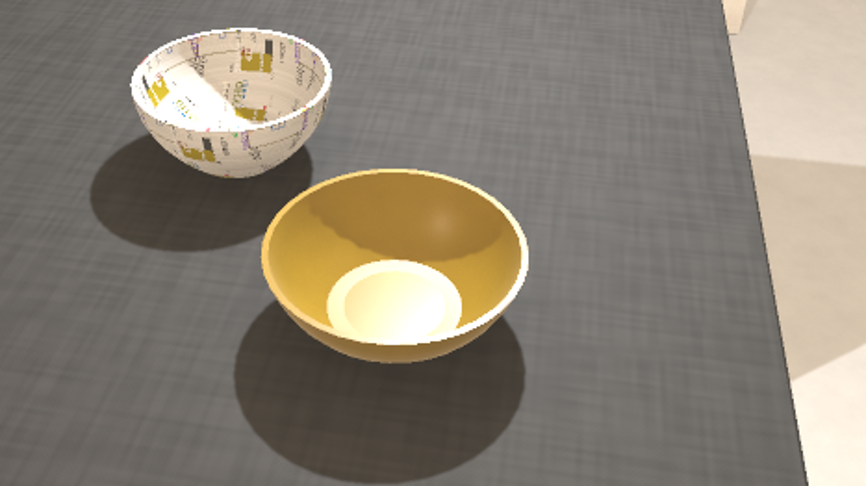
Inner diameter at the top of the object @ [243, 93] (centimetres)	10.2
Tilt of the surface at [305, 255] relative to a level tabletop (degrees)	53
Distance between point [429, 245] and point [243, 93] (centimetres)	16.9
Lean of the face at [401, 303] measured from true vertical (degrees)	90
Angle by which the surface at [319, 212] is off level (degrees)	64
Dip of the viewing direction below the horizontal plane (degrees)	40
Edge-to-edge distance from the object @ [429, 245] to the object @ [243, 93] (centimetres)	4.4
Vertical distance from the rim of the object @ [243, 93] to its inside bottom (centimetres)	4.8
